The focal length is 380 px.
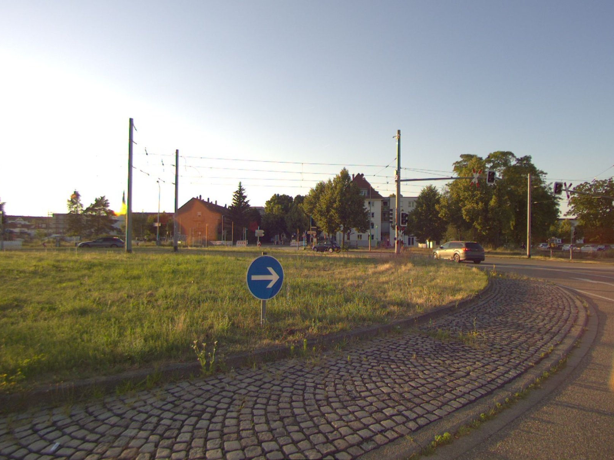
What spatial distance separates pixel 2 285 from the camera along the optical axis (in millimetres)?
7899

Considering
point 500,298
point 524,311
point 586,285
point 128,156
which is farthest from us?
point 128,156

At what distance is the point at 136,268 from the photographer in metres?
10.6

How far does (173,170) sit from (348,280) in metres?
27.3

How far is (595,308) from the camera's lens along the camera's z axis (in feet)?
26.1

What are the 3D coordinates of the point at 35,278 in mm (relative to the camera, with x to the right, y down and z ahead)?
(-6197, 1057, 8645)

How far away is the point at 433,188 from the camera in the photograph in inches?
2386

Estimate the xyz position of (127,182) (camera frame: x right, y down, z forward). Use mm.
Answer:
(-11536, -2935, 24425)

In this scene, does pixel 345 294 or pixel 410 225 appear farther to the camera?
pixel 410 225

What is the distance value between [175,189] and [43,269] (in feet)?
78.2

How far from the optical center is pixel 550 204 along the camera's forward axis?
6042cm

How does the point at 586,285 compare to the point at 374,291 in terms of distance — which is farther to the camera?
the point at 586,285

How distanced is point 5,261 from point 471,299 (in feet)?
45.2

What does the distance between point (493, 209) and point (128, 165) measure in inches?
1547

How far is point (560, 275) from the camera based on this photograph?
15556 millimetres

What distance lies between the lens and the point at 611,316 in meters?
7.13

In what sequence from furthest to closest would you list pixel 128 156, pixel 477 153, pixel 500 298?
pixel 477 153
pixel 128 156
pixel 500 298

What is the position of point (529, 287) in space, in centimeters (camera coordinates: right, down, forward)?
(630, 157, 1065)

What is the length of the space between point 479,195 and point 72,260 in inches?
1701

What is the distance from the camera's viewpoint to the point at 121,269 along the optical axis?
1041 cm

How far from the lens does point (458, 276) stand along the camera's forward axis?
1168cm

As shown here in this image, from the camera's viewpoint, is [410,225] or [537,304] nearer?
[537,304]

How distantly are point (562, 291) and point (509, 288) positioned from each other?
1298mm
